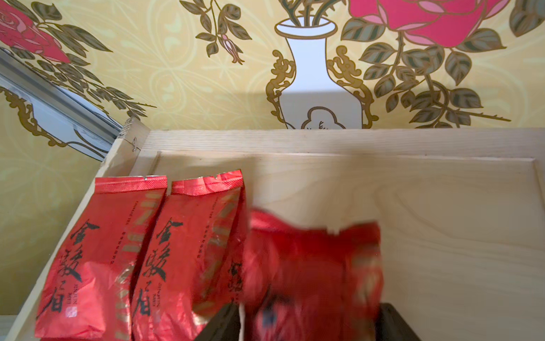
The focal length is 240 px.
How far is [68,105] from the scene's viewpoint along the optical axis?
555 mm

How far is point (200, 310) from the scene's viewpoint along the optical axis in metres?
0.118

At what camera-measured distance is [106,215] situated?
6.52 inches

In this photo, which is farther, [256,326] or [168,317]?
[168,317]

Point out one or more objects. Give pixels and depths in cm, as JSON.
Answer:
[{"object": "shelf", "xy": [433, 223], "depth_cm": 11.7}]

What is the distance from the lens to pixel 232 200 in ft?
0.491

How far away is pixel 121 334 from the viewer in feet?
0.463

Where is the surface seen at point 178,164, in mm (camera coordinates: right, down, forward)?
(-73, -4, 200)

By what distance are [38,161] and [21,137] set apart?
0.158 ft

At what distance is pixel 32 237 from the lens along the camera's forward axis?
540 millimetres

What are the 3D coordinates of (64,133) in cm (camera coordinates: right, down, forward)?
(-44.1, -7.2, 57.8)

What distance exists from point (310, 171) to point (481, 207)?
0.321 feet

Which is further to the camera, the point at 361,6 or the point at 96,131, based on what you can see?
the point at 96,131

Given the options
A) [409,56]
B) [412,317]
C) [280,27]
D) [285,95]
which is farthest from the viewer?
[285,95]

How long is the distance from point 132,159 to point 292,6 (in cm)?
19.7

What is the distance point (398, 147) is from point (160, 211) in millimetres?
157

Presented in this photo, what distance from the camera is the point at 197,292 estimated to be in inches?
4.79

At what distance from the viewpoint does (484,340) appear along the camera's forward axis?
9.0 centimetres
